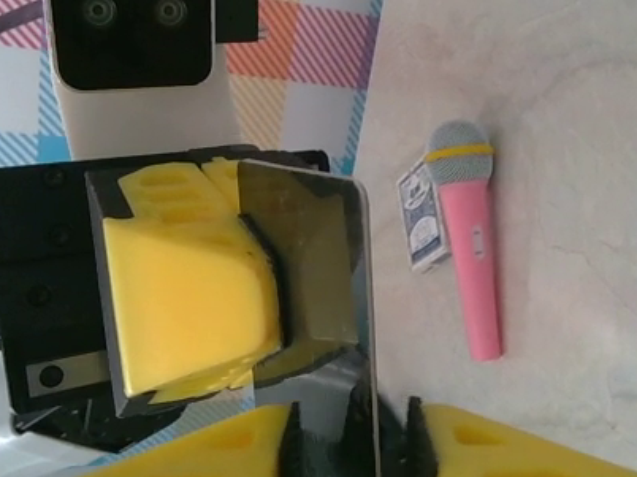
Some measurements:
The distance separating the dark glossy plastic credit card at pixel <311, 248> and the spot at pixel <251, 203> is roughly 26 millimeters.
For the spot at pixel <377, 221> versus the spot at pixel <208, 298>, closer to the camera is the spot at pixel <208, 298>.
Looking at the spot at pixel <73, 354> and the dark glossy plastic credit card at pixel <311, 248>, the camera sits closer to the dark glossy plastic credit card at pixel <311, 248>.
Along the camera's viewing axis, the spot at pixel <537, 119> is 423 millimeters out.
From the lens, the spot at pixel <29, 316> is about 167 millimeters away.
